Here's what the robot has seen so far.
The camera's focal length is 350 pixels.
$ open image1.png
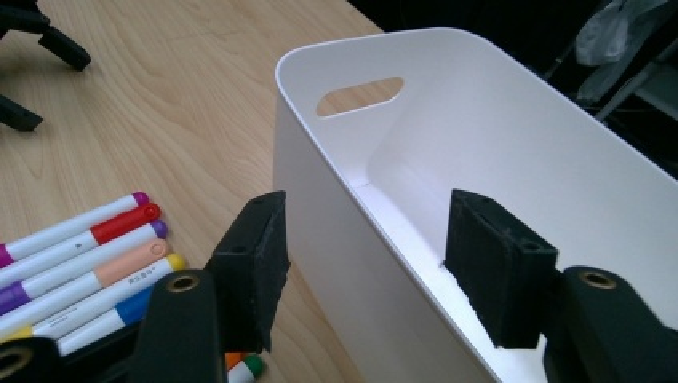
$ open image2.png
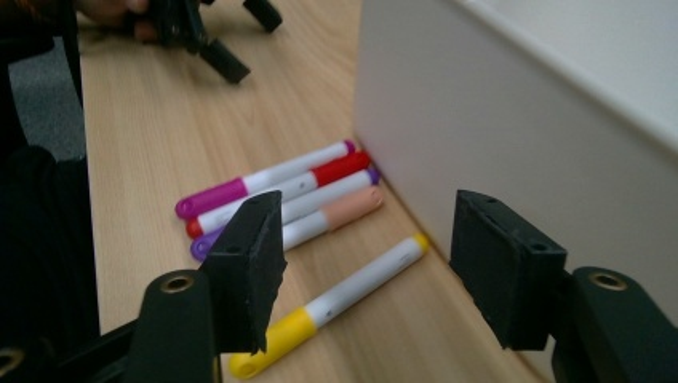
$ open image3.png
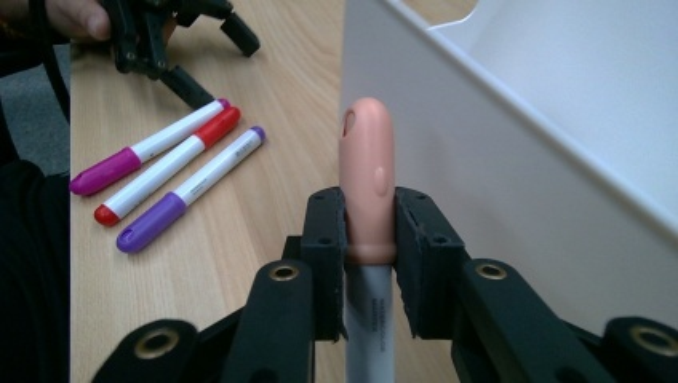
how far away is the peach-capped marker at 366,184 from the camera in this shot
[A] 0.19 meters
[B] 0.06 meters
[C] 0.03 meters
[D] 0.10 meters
D
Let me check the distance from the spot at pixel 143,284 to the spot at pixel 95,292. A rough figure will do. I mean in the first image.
0.03 meters
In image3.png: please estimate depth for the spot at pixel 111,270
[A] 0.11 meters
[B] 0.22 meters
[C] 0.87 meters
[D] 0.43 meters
B
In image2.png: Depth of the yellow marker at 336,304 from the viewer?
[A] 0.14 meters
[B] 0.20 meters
B
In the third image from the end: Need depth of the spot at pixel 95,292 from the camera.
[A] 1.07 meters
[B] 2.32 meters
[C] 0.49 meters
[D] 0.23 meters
D
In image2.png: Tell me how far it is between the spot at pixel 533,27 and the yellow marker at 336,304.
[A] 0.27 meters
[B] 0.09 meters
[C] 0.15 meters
A
